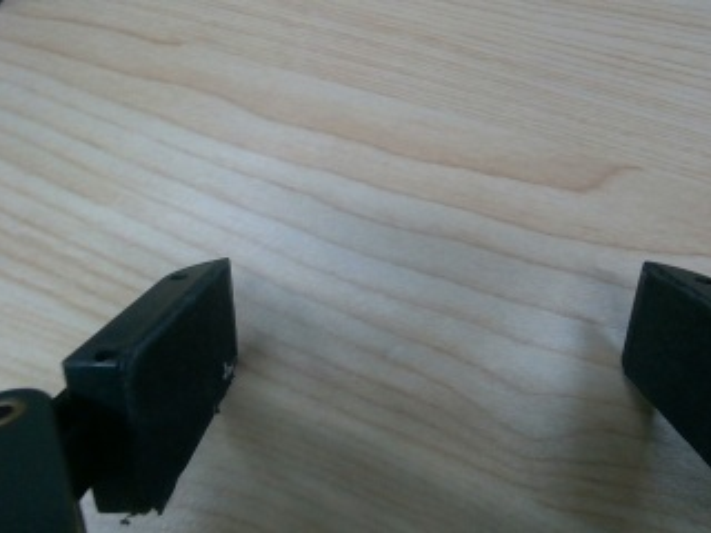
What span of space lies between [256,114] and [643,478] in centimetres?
12.5

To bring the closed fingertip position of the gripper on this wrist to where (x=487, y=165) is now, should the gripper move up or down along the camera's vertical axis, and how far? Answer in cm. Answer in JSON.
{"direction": "up", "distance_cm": 3.3}

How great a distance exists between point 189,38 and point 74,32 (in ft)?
0.123

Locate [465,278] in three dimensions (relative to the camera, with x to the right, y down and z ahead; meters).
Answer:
(0.025, 0.003, 0.109)

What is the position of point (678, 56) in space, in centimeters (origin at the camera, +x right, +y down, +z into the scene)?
(9.6, -6.3, 13.8)

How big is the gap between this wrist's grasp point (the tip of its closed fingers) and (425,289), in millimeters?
4

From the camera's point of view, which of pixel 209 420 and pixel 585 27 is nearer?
pixel 209 420

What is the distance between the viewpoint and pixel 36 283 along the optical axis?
0.377 ft

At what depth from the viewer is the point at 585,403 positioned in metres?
0.095

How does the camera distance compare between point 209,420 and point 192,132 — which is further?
point 192,132

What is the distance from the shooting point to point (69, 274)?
0.116 m

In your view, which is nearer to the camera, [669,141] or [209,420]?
[209,420]

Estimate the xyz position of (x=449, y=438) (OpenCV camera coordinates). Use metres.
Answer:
(0.019, 0.034, 0.094)

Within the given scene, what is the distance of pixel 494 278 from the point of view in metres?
0.109

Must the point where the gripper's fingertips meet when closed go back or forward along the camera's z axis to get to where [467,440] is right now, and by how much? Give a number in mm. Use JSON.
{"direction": "back", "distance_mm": 18}

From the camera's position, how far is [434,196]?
12.0 cm

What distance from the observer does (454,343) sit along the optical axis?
0.103 meters

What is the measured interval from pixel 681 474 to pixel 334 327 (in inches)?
2.90

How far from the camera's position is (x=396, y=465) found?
9.2 centimetres

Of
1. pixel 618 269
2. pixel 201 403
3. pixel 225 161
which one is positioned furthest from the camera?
pixel 225 161

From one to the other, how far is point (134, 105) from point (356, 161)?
0.218ft

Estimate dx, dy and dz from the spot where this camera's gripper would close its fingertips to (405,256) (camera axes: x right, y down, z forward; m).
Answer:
(-0.003, -0.009, 0.001)

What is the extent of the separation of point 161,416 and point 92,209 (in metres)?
0.076

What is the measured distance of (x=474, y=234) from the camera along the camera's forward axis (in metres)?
0.114

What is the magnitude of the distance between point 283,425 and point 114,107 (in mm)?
102

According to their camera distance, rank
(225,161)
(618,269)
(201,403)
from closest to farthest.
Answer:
(201,403), (618,269), (225,161)

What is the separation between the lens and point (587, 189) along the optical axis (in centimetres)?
11.8
